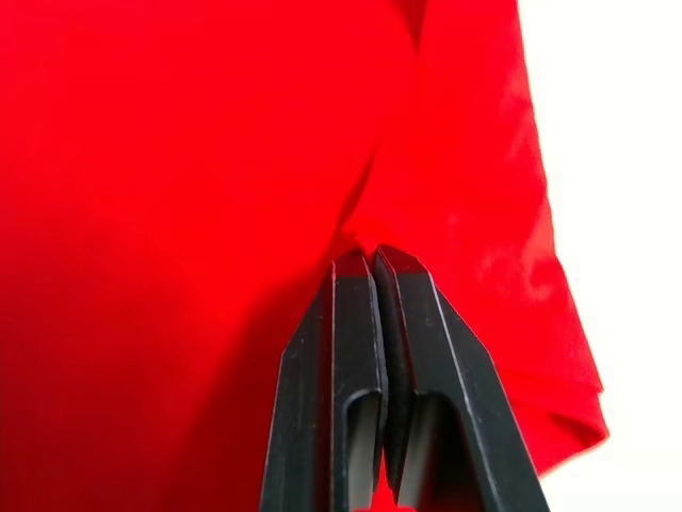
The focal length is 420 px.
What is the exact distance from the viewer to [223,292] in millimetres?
98

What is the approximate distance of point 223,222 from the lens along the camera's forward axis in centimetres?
10.4

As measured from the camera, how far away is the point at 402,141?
0.382 ft

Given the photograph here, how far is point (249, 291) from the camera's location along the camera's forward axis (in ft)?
0.33

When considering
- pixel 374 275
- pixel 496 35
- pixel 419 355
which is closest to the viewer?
pixel 419 355

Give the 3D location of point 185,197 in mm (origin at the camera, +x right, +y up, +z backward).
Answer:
(-39, 14, -105)

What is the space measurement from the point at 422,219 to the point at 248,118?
5.5cm

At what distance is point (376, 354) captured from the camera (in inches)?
2.40

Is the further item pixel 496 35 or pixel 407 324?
pixel 496 35

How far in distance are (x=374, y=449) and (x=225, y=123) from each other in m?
0.09

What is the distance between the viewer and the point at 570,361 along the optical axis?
0.10 meters

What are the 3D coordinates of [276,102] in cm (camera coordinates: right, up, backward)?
(-1.8, 4.2, -11.8)

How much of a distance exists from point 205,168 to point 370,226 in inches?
1.79

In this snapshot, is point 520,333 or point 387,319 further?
point 520,333

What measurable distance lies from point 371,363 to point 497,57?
11.1 cm

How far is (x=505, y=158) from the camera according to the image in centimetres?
11.8

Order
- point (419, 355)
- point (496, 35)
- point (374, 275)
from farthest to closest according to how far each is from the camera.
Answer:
1. point (496, 35)
2. point (374, 275)
3. point (419, 355)

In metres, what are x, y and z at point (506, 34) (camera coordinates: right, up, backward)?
(0.052, 0.068, -0.130)

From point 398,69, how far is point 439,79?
13mm

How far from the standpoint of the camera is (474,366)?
0.06 m

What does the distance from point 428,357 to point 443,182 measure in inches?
2.50

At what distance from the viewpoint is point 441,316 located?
0.217 ft

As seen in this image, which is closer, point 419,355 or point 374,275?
point 419,355
